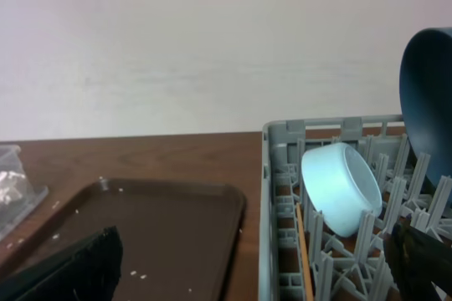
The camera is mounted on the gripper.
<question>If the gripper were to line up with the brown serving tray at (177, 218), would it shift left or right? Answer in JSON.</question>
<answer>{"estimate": "left"}</answer>
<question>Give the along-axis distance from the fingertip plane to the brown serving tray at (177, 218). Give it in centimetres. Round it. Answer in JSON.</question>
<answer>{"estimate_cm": 26}</answer>
